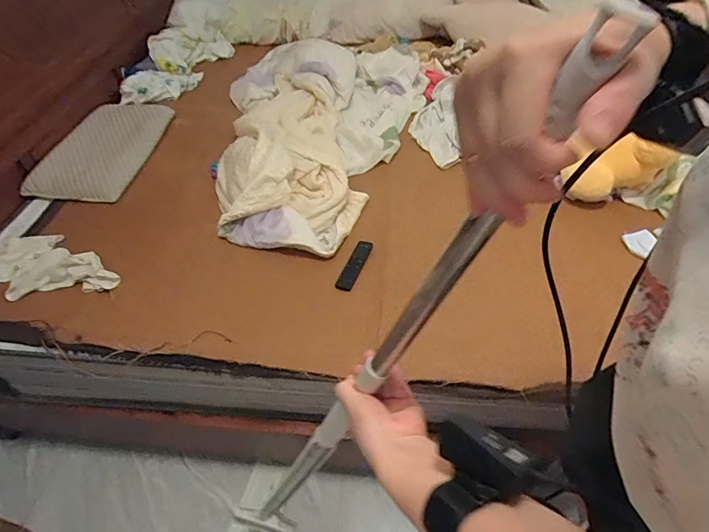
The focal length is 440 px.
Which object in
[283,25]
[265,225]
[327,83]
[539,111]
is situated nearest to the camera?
[539,111]

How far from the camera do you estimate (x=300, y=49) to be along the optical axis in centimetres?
152.3

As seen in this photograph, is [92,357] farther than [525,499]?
Yes

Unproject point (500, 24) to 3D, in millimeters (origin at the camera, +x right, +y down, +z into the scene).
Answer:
(550, -914, 1646)

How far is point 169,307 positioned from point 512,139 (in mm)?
890

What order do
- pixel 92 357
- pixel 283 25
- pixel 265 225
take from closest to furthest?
pixel 92 357
pixel 265 225
pixel 283 25

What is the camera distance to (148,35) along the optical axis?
1684 mm

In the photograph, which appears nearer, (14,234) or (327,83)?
(14,234)

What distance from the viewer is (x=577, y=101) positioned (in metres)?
0.209

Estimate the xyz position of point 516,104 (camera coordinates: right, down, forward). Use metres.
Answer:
(0.078, -0.078, 0.209)

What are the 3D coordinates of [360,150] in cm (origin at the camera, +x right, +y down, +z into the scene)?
(1.9, -33.6, 126.4)

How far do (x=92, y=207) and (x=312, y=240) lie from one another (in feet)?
2.049

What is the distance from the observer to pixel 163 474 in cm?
114.9

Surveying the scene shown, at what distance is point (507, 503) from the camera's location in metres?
0.303

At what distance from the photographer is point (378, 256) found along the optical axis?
1022mm

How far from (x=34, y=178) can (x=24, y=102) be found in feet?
0.748

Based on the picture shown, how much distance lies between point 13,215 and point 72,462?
2.174 feet

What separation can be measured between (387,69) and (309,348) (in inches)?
41.85

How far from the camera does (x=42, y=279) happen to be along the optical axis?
3.300 ft

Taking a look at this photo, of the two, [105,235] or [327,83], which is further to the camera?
[327,83]

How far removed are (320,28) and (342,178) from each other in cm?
96.1

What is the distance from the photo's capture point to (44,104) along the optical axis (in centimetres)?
112.4

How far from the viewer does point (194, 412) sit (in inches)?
39.52
